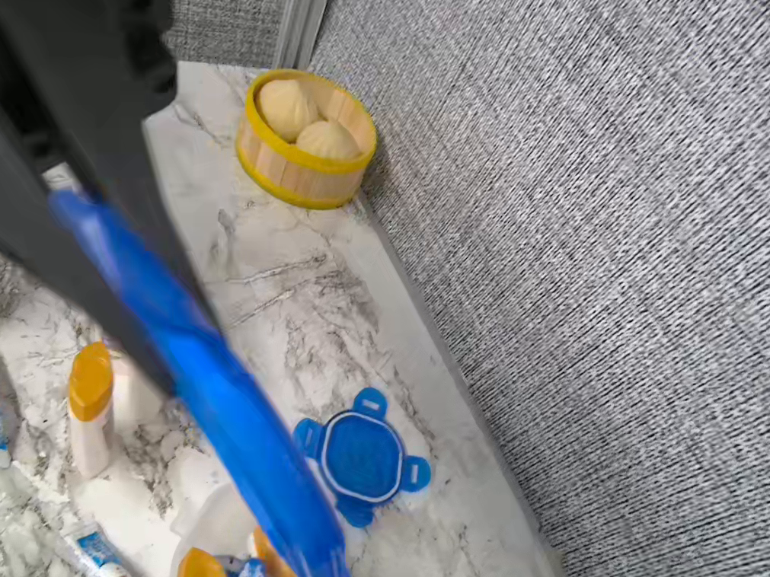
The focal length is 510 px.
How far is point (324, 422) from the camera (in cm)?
48.0
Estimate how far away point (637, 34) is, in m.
0.396
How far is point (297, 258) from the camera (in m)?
0.573
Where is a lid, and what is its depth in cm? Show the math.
Location: (92, 377)
Edge pixels: (91, 344), (91, 420)
Size in pixels = 420 - 344 = 76 px
Real size ≈ 4.3 cm
Distance from the camera = focal length · real size / size in pixels = 510 · 4.3 / 76 = 28.9 cm
